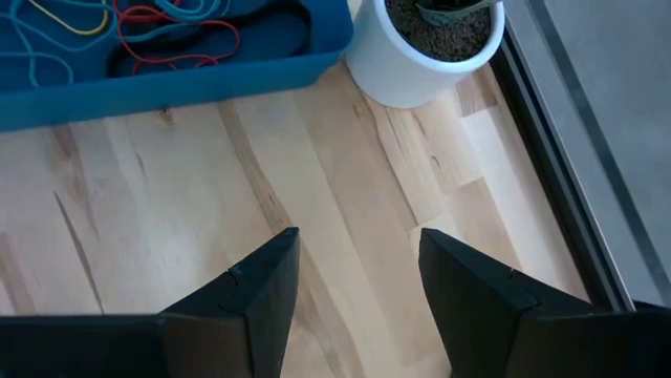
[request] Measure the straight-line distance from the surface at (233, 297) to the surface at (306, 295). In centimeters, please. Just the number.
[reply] 19.9
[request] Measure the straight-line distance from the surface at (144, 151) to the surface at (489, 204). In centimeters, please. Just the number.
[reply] 27.7
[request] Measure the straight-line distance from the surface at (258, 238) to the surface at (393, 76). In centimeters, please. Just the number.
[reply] 15.1
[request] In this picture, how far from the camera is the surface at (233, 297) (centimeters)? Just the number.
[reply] 6.3
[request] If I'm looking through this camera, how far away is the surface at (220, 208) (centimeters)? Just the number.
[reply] 24.7
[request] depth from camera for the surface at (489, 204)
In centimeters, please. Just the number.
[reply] 29.6
